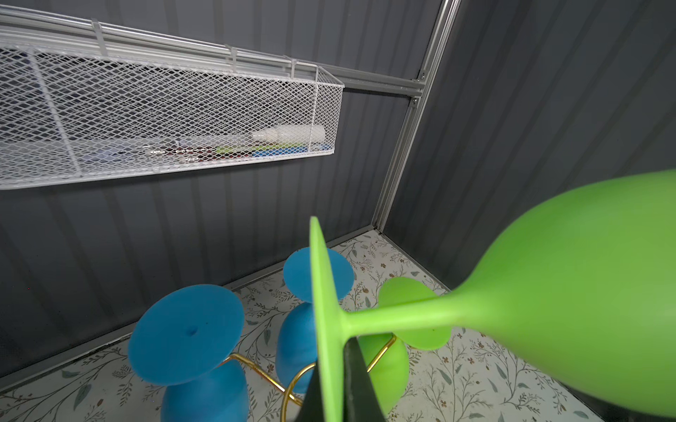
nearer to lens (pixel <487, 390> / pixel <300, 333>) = pixel <300, 333>
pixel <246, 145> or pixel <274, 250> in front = pixel <246, 145>
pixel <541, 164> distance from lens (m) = 0.524
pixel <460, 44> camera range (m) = 0.598
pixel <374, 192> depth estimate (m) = 0.831
